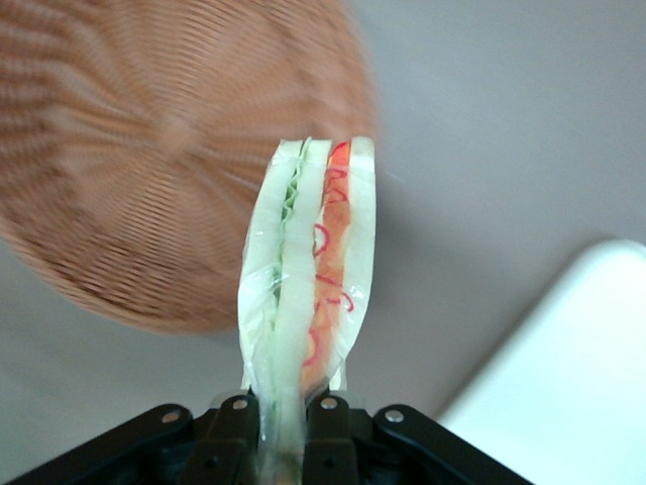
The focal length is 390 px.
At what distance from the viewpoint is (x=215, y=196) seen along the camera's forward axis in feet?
1.02

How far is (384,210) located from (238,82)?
0.479ft

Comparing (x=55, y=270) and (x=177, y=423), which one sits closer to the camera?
(x=177, y=423)

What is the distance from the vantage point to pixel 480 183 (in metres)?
0.30

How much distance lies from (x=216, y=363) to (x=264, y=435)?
266 mm

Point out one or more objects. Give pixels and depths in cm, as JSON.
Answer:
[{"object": "sandwich", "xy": [308, 274], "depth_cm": 14.5}, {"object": "basket", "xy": [152, 152], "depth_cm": 30.7}, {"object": "tray", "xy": [575, 354], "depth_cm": 32.4}]

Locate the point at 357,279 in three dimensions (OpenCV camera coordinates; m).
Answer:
(0.012, 0.012, 0.148)

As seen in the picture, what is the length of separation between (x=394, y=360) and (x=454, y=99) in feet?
0.72

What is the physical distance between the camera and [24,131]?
0.30m

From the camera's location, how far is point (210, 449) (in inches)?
3.54

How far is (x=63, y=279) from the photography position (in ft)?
0.97

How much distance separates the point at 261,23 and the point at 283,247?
20.2 centimetres

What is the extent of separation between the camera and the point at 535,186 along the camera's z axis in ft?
0.96

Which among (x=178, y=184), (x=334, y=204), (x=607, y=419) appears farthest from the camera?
(x=607, y=419)

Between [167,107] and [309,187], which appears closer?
[309,187]

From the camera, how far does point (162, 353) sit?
37.4 centimetres

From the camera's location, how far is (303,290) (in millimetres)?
142

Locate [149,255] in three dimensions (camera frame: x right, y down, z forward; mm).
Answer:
(-148, 6, 328)
